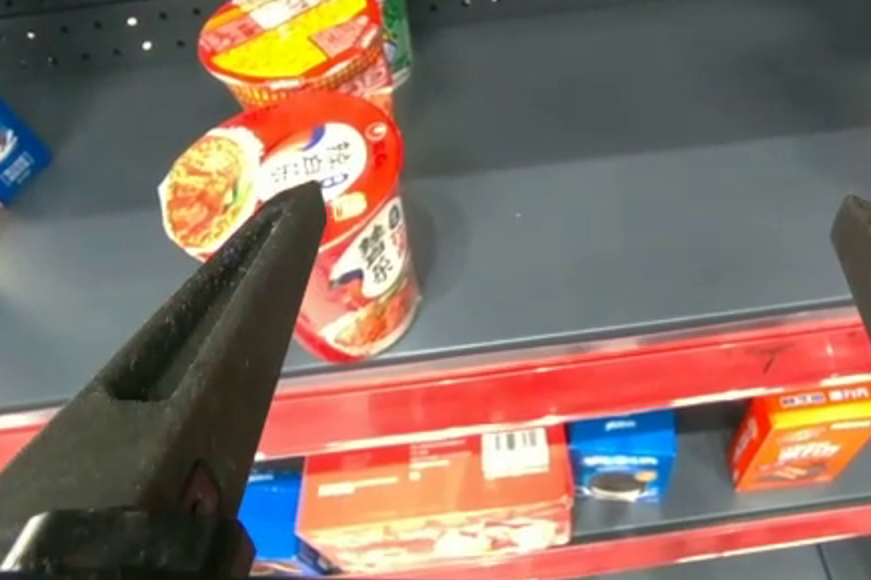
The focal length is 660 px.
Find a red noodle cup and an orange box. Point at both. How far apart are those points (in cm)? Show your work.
Red noodle cup: at (293, 39), depth ≈ 32.3 cm
Orange box: at (809, 429), depth ≈ 56.9 cm
Gap across the image ≈ 44.4 cm
Depth gap = 56.9 - 32.3 = 24.6 cm
Total distance = √(gap across the image² + depth gap²) = √(44.4² + 24.6²) = 50.8 cm
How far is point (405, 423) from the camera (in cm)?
33.7
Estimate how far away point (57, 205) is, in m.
0.421
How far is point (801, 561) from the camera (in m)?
1.055
